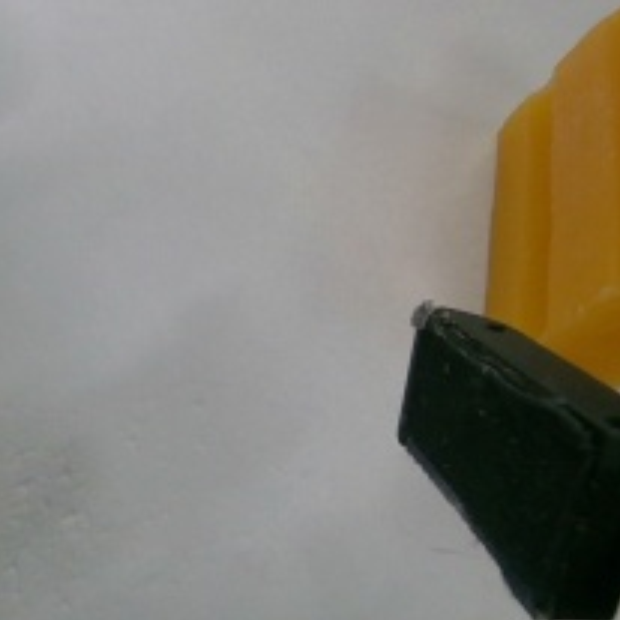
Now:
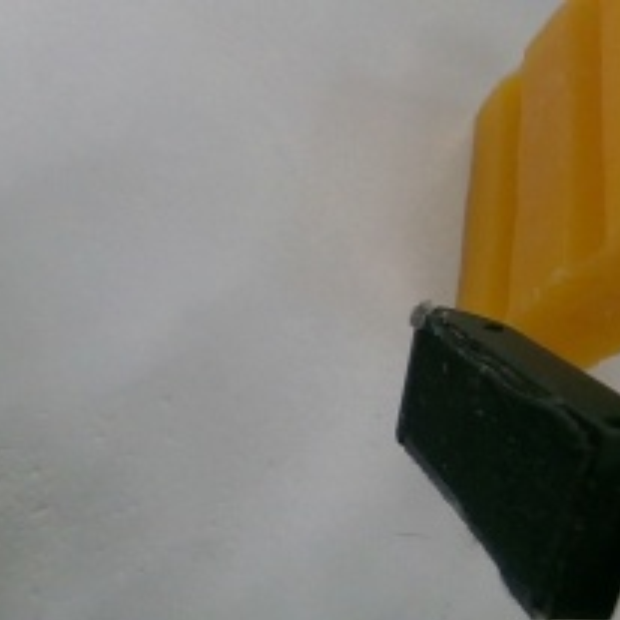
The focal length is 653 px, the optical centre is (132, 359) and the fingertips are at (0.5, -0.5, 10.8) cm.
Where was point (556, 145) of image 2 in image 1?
[598, 163]
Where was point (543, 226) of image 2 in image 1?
[585, 243]
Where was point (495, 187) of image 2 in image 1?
[525, 202]
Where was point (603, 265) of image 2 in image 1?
out of view
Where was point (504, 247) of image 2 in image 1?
[538, 263]
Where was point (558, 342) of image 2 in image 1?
[593, 360]
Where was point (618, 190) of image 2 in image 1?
out of view
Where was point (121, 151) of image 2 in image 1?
[148, 147]
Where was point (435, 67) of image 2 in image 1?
[461, 80]
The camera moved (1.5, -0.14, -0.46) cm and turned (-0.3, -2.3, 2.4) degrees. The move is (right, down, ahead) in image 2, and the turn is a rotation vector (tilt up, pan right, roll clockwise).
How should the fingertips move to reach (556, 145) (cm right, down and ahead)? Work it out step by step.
Match in image 1: (598, 163)
Lens distortion: small
Without the rotation = (598, 163) rotated by (0.3, 2.3, -2.4) degrees = (630, 133)
Parallax in x = 630 - 556 = 74 px
Pixels from centre = 630 - 132 = 498 px
Depth = (focal length · move right - pixels from centre · move ahead) / parallax = (653 · 1.5 - 498 · (-0.46)) / 74 = (979.5 - (-229.08)) / 74 = 1208.58 / 74 = 16.3 cm
Right of the camera ≈ 10.7 cm
Down from the camera ≈ -5.4 cm
Offset = (right, down, depth) - fingertips = (10.7, -5.4, 16.3) - (0.5, -0.5, 10.8) = (10.2, -4.9, 5.5) cm
If I closed now, would that point be between the fingertips? no
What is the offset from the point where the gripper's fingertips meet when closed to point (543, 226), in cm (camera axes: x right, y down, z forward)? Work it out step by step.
Match in image 1: (585, 243)
Lens distortion: small
Without the rotation = (585, 243) rotated by (0.3, 2.3, -2.4) degrees = (620, 216)
Parallax in x = 620 - 543 = 77 px
Pixels from centre = 620 - 132 = 488 px
Depth = (focal length · move right - pixels from centre · move ahead) / parallax = (653 · 1.5 - 488 · (-0.46)) / 77 = (979.5 - (-224.48)) / 77 = 1203.98 / 77 = 15.6 cm
Right of the camera = (x - centre x) · depth / focal length = (543 - 132) · 15.6 / 653 = 9.8 cm
Down from the camera = (y - centre y) · depth / focal length = (226 - 359) · 15.6 / 653 = -3.2 cm
Offset = (right, down, depth) - fingertips = (9.8, -3.2, 15.6) - (0.5, -0.5, 10.8) = (9.3, -2.7, 4.8) cm
If I closed now, would that point be between the fingertips? no
